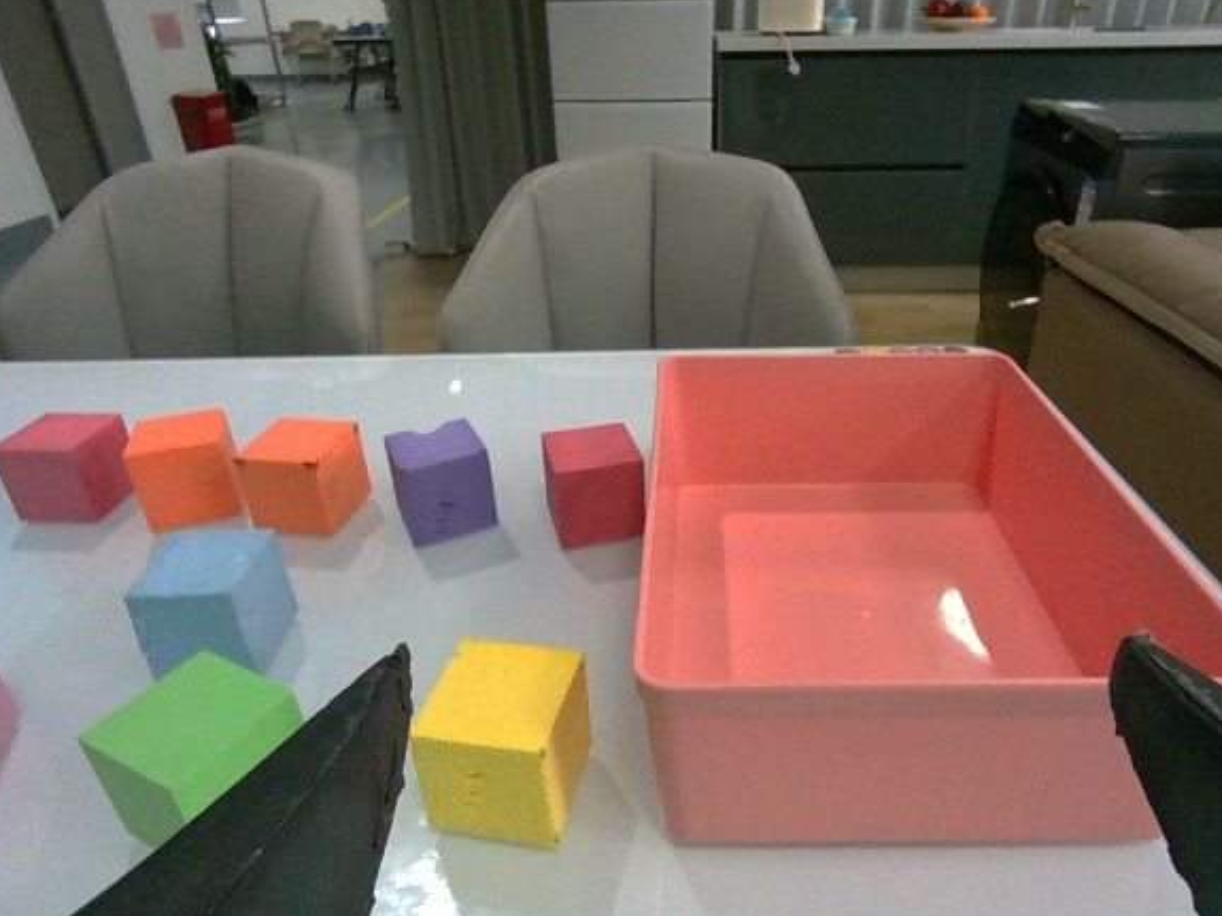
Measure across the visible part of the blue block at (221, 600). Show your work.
Real span ≈ 8.7 cm
Opposite edges: (128, 606), (294, 596)
Apparent span = √((294 - 128)² + (606 - 596)²) = 166 px
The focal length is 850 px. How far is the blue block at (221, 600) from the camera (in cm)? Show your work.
Depth = focal length · real span / apparent span = 850 · 8.7 / 166 = 44.5 cm
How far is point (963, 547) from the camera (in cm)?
56.5
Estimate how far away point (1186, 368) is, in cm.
122.7
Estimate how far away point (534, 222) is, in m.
1.017
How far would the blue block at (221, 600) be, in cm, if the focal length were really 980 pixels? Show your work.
Depth = focal length · real span / apparent span = 980 · 8.7 / 166 = 51.4 cm
